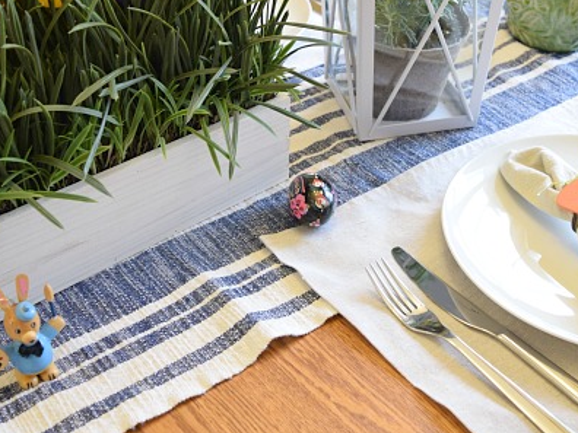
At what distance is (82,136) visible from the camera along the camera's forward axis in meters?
0.66

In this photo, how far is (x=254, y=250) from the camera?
30.8 inches

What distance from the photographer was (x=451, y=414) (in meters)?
0.64

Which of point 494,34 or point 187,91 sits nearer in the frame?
point 187,91

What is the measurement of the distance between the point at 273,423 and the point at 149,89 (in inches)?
11.8

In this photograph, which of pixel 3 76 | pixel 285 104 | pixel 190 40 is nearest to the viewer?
pixel 3 76

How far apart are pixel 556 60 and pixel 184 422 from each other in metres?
0.72

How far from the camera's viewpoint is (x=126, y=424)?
2.05 feet

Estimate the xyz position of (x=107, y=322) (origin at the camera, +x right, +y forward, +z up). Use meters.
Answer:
(-0.15, 0.71, -0.09)

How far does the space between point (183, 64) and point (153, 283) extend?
197 mm

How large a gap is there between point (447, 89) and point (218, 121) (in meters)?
0.32

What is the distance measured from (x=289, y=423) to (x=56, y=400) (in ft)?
0.59

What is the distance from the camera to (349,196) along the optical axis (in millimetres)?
847

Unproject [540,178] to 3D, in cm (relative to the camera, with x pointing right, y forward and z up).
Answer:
(24, 78, 4)

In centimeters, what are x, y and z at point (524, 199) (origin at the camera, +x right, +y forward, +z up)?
(23, 80, 2)

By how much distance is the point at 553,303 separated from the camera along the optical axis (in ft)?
2.30

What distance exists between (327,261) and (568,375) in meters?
0.24

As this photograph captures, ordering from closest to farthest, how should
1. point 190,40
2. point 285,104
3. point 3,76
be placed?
point 3,76
point 190,40
point 285,104

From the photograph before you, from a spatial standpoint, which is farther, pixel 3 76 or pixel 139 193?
pixel 139 193

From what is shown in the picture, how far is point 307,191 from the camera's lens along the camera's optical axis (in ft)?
2.54

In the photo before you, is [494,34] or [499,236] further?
[494,34]

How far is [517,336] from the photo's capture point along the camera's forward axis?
692 mm

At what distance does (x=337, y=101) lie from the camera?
98cm
